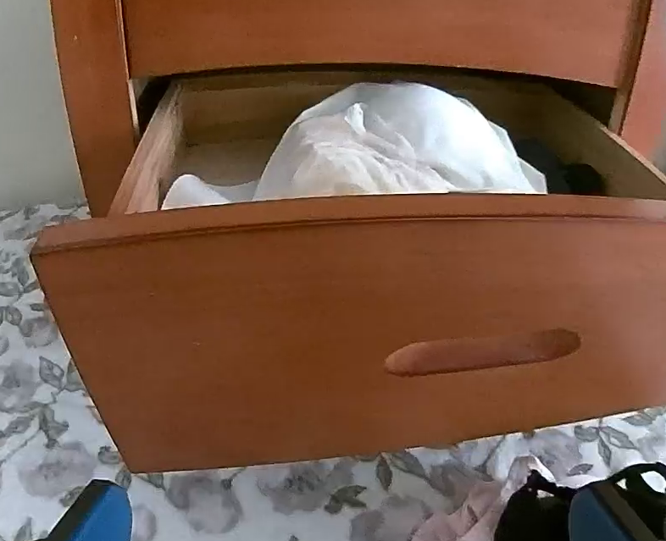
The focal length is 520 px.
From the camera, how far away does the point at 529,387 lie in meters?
0.256

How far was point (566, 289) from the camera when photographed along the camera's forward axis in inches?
8.54

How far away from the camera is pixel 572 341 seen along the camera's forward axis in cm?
24.2

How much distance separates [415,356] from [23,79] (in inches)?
28.11

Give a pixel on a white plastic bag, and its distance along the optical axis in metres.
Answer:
[392,145], 0.334 metres

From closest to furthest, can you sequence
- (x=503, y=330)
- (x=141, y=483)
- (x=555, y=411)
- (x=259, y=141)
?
(x=503, y=330)
(x=555, y=411)
(x=141, y=483)
(x=259, y=141)

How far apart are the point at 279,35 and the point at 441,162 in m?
0.138

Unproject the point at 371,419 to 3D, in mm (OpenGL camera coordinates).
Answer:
(19, -75, -253)

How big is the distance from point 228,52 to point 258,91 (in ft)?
0.396

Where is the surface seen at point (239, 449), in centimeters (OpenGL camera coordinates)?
(-4.9, -9.1, -25.3)

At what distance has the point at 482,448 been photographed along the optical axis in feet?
1.350

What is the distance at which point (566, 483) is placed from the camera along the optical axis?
0.380m

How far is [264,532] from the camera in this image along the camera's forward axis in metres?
0.351

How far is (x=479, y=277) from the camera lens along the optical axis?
206 millimetres

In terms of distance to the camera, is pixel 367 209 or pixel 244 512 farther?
pixel 244 512

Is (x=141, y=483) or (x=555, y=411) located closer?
(x=555, y=411)

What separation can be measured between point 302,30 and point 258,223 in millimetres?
208

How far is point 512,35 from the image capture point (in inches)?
13.36
